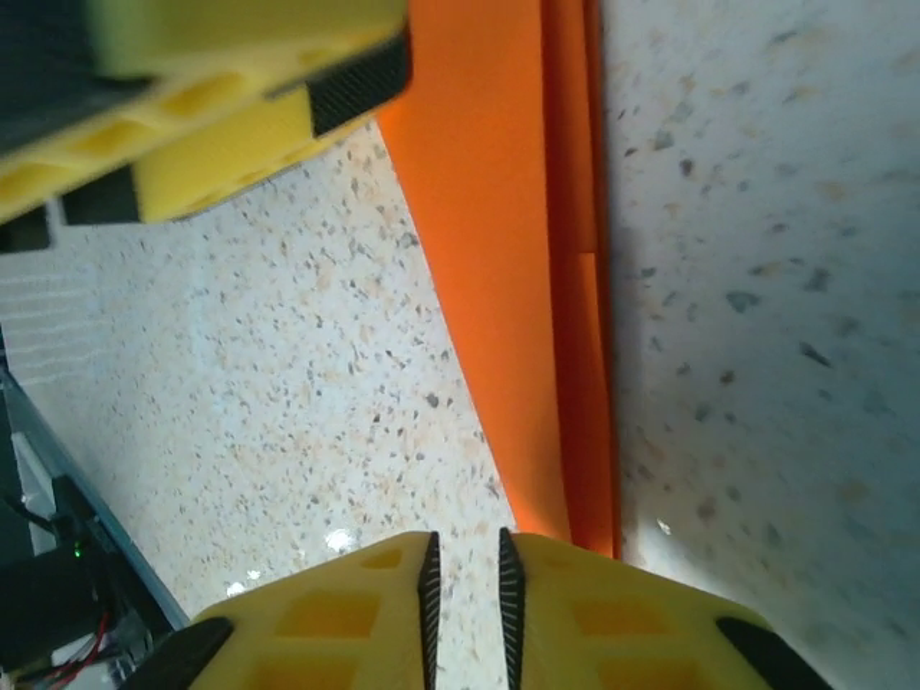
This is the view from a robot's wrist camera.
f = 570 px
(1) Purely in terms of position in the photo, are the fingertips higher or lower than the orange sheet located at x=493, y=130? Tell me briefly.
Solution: In the photo, the fingertips appear lower than the orange sheet located at x=493, y=130.
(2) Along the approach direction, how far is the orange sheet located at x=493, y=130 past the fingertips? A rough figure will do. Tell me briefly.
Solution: Something like 4cm.
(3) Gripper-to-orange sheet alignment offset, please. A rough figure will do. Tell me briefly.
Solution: That's 0cm to the right and 6cm up.
